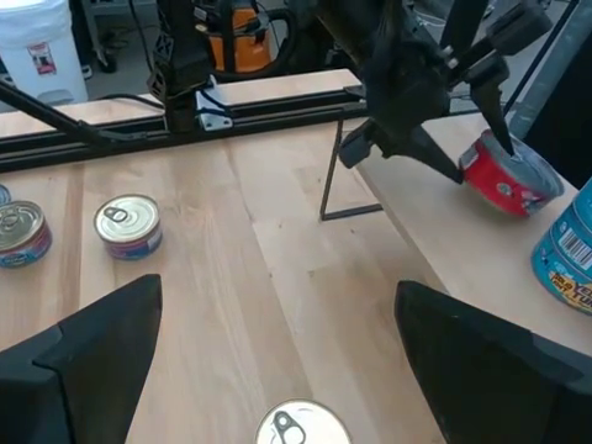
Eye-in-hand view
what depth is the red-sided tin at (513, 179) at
~0.338 m
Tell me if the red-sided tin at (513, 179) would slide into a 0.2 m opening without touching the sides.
Yes
